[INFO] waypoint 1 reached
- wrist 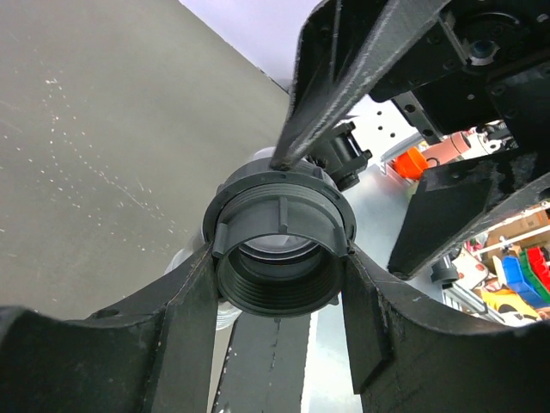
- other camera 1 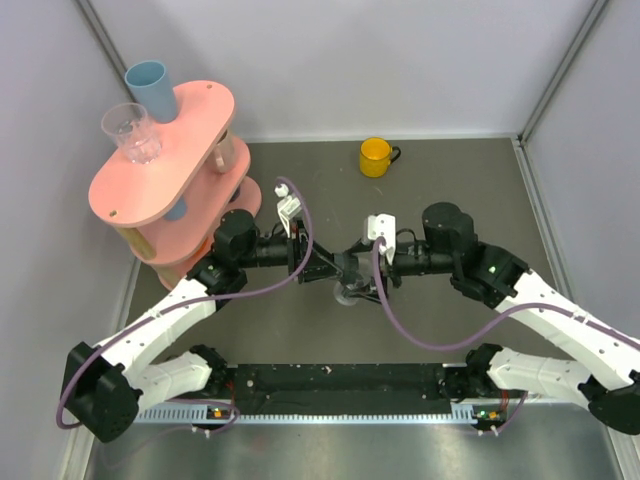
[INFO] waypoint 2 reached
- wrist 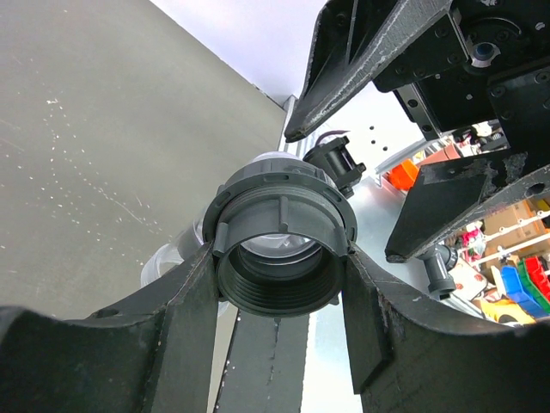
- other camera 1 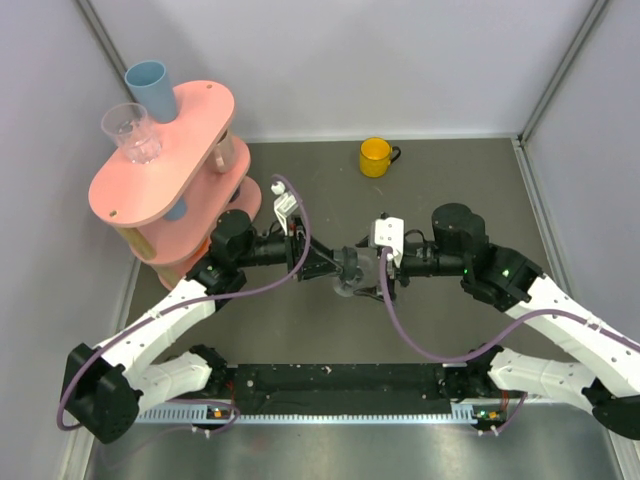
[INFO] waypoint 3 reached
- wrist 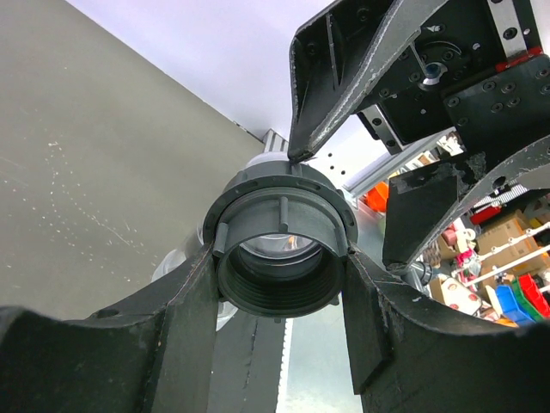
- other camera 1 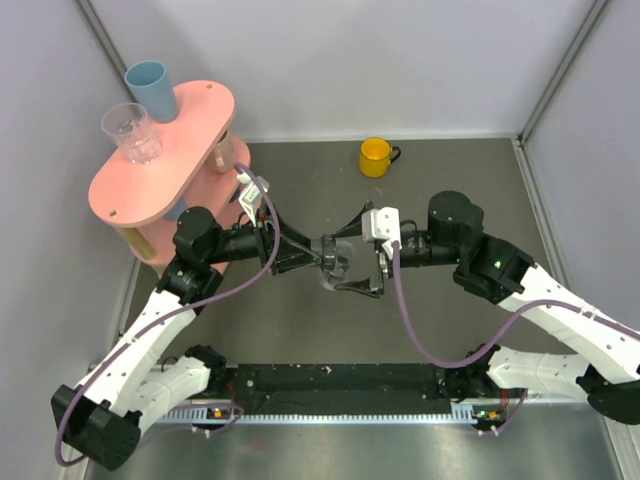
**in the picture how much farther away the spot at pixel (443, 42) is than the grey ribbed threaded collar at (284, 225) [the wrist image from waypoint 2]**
4.3 cm

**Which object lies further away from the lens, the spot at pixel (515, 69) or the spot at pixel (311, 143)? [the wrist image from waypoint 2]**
the spot at pixel (311, 143)

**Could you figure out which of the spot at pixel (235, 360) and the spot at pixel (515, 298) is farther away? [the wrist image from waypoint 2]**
the spot at pixel (515, 298)

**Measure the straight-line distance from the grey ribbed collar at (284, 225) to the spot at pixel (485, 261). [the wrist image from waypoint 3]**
382.0 cm

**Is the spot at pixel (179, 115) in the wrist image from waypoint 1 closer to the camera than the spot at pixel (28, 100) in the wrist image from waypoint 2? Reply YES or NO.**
NO

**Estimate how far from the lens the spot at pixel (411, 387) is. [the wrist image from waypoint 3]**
6.6 cm

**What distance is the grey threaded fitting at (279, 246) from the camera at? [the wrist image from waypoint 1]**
15.5 cm

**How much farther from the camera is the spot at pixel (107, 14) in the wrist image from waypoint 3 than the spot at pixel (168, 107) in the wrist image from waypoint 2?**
16.0 cm

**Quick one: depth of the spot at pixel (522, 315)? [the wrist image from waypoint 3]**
236.7 cm

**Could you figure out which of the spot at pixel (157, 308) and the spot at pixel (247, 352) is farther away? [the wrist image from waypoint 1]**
the spot at pixel (247, 352)

